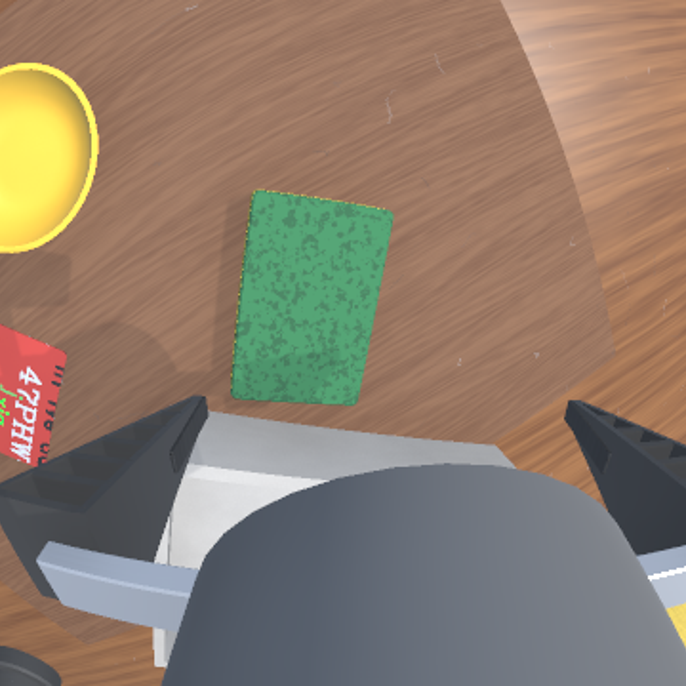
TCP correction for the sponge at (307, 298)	left 33 millimeters, up 4 millimeters
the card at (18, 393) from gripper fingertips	223 millimeters
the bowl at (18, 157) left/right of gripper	left
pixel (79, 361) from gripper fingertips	186 millimeters
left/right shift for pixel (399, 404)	right 16 millimeters
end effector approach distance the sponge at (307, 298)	94 millimeters
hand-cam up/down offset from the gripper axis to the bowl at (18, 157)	up 85 millimeters
